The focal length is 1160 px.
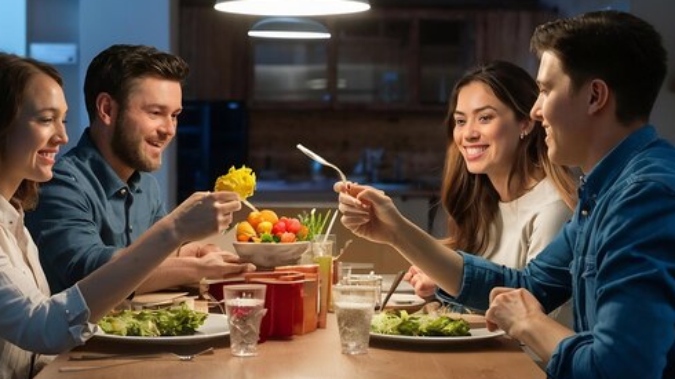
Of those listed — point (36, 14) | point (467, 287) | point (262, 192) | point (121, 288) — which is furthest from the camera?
point (262, 192)

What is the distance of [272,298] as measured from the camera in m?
2.35

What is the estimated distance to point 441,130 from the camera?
924 centimetres

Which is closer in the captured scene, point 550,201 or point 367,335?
point 367,335

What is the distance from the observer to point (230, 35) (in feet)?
28.7

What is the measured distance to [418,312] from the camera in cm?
272

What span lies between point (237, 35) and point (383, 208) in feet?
20.5

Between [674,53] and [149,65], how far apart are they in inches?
171

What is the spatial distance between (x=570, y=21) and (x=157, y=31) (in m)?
4.66

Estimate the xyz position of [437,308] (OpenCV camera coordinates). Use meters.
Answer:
(0.24, 0.28, 2.74)

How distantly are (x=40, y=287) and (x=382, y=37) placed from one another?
681 cm

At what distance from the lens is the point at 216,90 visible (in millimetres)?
8787

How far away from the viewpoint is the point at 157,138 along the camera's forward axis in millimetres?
3503

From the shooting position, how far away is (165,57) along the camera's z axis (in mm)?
3543

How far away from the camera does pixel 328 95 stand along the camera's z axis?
29.4ft

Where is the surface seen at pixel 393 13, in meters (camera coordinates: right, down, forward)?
(0.43, -1.35, 8.88)

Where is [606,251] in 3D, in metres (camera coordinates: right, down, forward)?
(0.46, 0.11, 1.99)

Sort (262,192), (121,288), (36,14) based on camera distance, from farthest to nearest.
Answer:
1. (262,192)
2. (36,14)
3. (121,288)

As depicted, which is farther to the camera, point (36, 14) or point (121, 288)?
point (36, 14)

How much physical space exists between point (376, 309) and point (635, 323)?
3.20 ft

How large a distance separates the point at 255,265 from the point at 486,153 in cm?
82

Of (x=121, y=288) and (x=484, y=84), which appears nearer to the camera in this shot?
(x=121, y=288)

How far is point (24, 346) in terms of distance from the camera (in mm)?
2032
